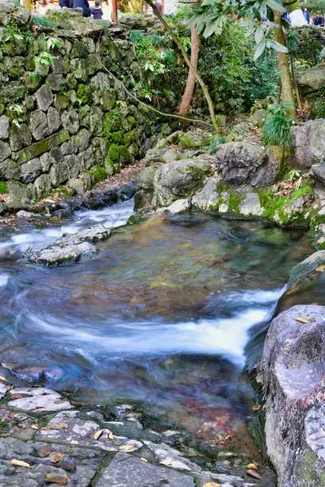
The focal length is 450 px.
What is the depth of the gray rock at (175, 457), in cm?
285.9
